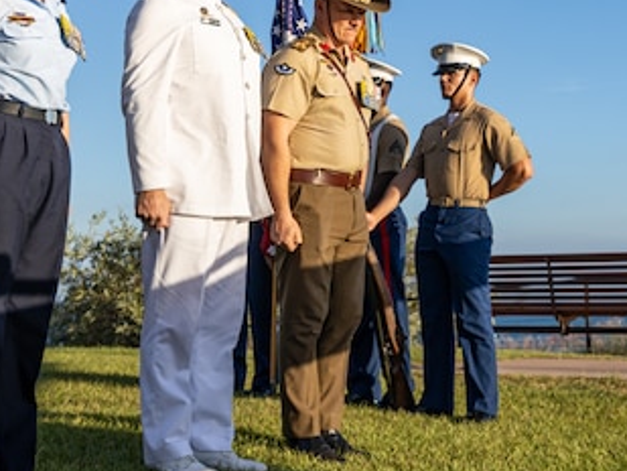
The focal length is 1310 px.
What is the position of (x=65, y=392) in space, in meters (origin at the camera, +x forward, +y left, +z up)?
(8.77, 1.58, -1.01)

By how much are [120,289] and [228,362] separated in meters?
12.7

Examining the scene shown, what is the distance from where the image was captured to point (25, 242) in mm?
4939

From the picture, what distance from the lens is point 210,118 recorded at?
5.38 meters

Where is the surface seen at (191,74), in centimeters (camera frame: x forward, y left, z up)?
(536, 49, 66)

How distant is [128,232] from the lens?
60.2 feet

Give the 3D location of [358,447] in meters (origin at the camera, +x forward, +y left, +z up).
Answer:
(6.17, -0.21, -0.98)

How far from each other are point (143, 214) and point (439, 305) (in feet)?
9.98

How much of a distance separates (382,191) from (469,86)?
118 centimetres

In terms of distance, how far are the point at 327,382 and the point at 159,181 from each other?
1284 millimetres

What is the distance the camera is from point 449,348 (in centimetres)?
800

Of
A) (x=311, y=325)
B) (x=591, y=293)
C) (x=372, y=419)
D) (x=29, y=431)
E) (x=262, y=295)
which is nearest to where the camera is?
(x=29, y=431)

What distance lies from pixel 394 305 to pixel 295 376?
259 cm

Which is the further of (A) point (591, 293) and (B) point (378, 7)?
(A) point (591, 293)

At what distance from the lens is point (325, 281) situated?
5.88 metres

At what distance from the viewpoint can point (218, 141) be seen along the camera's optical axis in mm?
5397

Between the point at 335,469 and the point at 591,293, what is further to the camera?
the point at 591,293

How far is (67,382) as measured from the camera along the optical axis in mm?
9551

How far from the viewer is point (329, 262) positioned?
5.90m

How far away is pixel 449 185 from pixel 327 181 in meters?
1.88

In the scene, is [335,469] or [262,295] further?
[262,295]

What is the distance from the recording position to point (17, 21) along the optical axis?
15.8 ft

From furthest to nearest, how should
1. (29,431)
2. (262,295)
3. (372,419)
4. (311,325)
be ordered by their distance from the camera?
1. (262,295)
2. (372,419)
3. (311,325)
4. (29,431)
